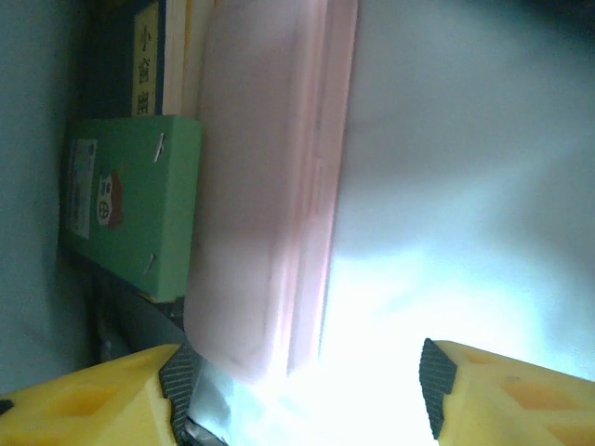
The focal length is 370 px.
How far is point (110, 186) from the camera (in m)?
0.223
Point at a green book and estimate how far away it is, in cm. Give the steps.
Pixel: (131, 167)
Edge pixels: (120, 277), (135, 118)
Size in pixels = sqrt((135 - 120)^2 + (277 - 118)^2) = 160 px
Real size ≈ 9.2 cm
Depth = focal length * real size / size in pixels = 370 * 9.2 / 160 = 21.3 cm
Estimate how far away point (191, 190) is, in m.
0.194
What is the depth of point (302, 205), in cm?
16.4
